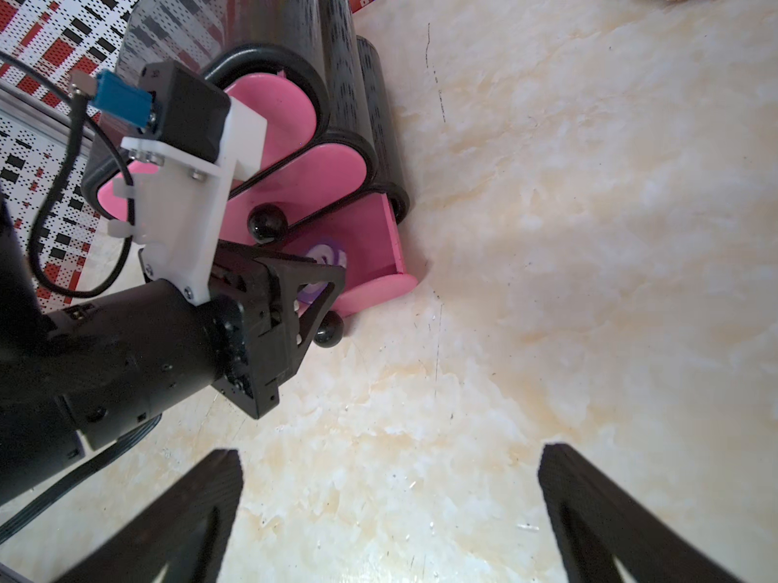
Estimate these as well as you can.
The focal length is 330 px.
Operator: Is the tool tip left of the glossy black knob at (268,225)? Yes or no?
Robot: no
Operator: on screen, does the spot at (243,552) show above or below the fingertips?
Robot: below
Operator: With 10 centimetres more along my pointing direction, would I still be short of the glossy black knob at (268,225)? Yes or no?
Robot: yes
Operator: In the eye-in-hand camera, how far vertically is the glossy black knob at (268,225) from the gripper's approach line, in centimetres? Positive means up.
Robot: 1.3
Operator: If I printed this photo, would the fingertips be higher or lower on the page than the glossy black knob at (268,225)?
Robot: lower
